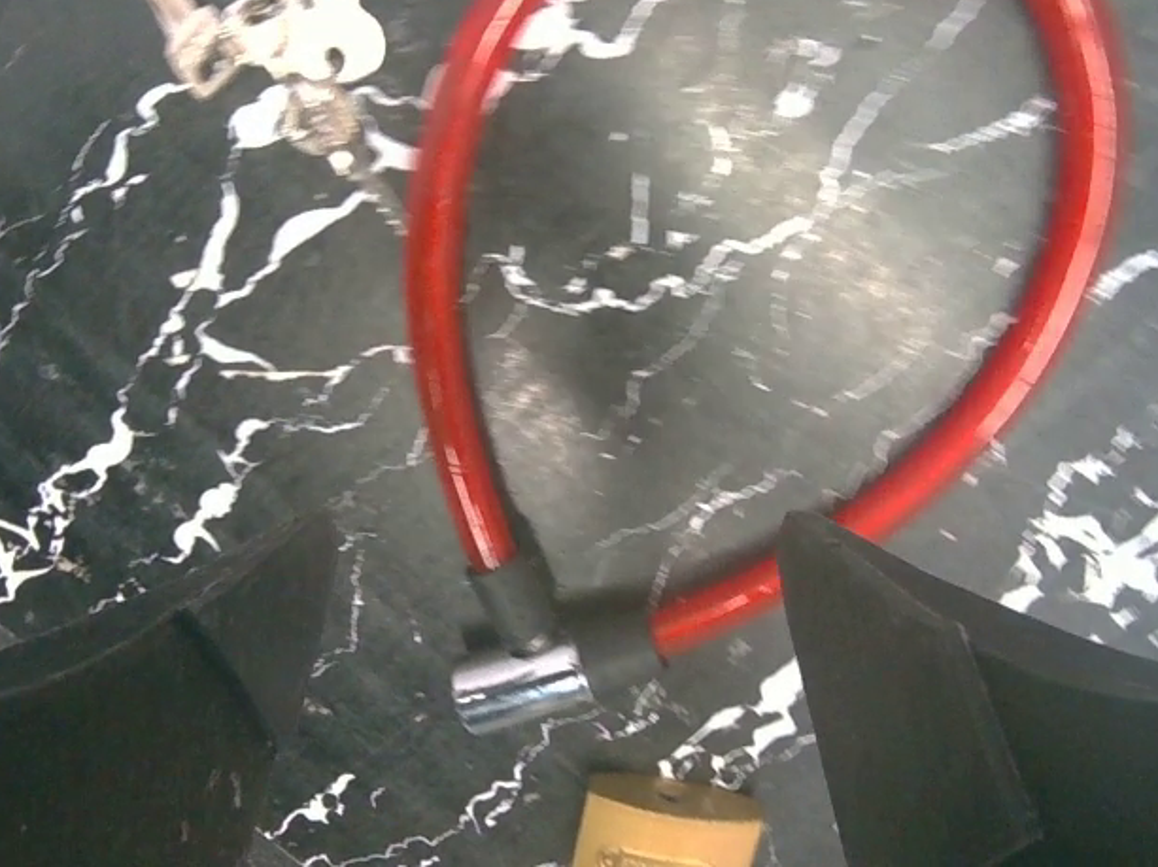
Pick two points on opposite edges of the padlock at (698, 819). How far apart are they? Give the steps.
True size ≈ 5.7 cm
Opposite edges: (580, 819), (762, 819)
Size in pixels = 762 - 580 = 182 px
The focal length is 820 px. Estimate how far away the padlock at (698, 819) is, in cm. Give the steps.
Distance = focal length × true size / size in pixels = 820 × 5.7 / 182 = 25.7 cm
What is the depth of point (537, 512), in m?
0.239
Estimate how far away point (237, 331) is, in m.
0.226
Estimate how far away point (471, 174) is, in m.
0.208
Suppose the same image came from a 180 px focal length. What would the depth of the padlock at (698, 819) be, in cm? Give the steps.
Distance = focal length × true size / size in pixels = 180 × 5.7 / 182 = 5.6 cm
